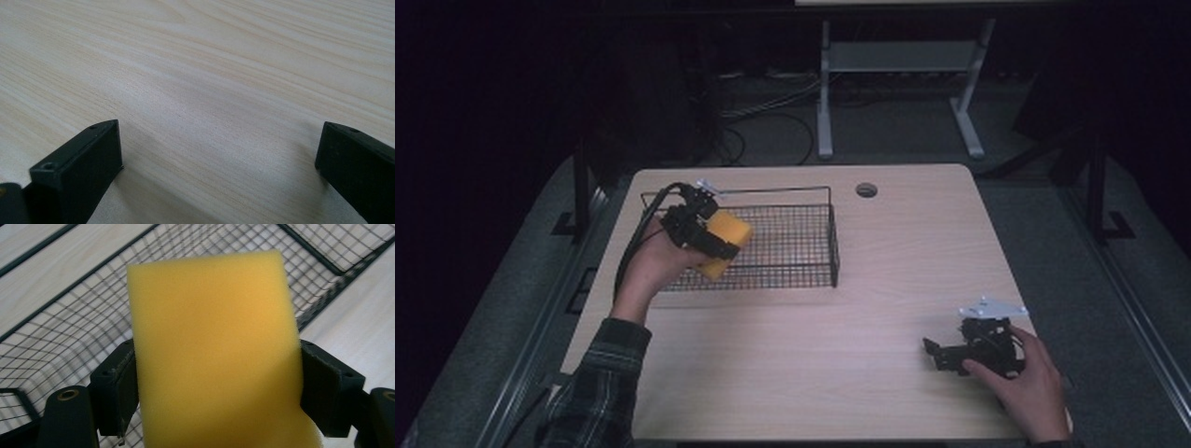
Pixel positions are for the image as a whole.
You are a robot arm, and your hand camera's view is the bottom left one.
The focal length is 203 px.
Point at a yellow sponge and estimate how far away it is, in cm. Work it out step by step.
Location: (214, 354)
Opposite edges: (137, 365), (299, 348)
Apparent span = √((299 − 137)² + (365 − 348)²) = 163 px
Physical span ≈ 6.6 cm
Distance from the camera = focal length × physical span / apparent span = 203 × 6.6 / 163 = 8.2 cm
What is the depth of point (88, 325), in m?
0.236
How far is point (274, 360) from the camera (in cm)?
8.0
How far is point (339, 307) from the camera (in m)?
0.234
